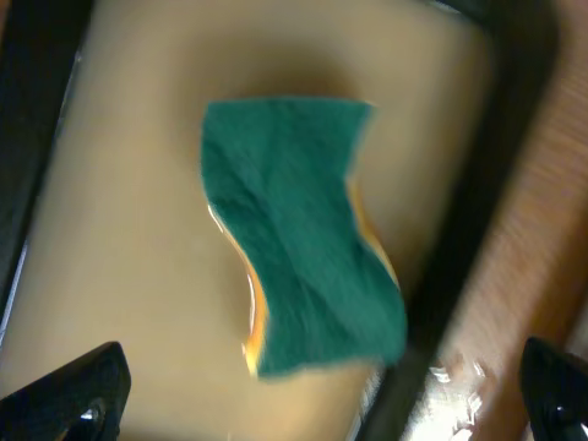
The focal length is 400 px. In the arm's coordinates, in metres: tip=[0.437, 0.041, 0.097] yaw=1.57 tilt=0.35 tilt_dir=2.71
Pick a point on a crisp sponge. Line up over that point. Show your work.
Crisp sponge: at (278, 147)
Spot straight below the gripper: (297, 277)
Gap right in the image: about -0.008 m
Gap up in the image: about 0.054 m
Image right, in the arm's axes = (cos(yaw), sin(yaw)) = (cos(1.57), sin(1.57)) = (0.001, 1.000)
Image up, in the arm's axes = (-sin(yaw), cos(yaw)) = (-1.000, 0.001)
Move = gap right * image right + gap up * image up = -0.008 * (0.001, 1.000) + 0.054 * (-1.000, 0.001) = (-0.054, -0.008) m
Target = tip + move = (0.437, 0.041) + (-0.054, -0.008) = (0.383, 0.033) m
Length of the move = sqrt((-0.054)^2 + (-0.008)^2) = 0.055 m
Already lined up (within 0.02 m)? 0.055 >= 0.02, so no
